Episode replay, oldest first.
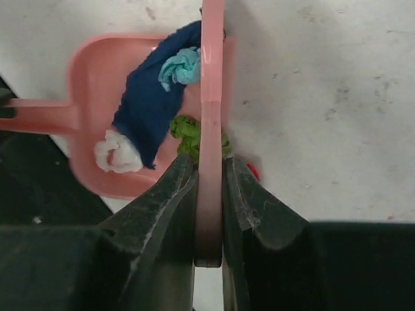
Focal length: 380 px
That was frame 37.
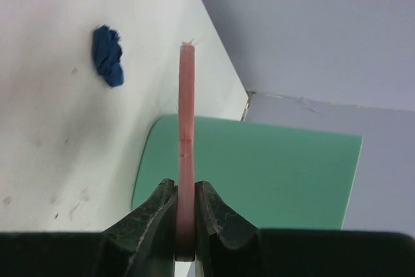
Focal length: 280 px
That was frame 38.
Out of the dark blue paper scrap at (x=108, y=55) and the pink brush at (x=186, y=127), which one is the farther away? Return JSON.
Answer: {"estimate": "dark blue paper scrap"}
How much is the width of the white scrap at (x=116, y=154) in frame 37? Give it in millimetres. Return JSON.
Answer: {"estimate_mm": 36}
